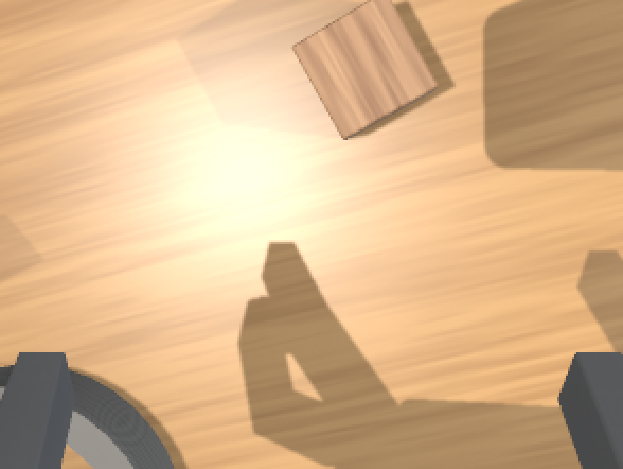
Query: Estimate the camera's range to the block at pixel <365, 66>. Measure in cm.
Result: 20.3 cm
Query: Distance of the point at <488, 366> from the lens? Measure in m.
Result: 0.236 m
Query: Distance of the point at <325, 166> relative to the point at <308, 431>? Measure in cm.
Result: 7.8 cm
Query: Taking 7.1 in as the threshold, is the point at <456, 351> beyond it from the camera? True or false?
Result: true
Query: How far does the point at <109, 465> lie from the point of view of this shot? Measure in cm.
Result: 22.6 cm
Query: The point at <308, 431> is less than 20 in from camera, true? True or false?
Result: true
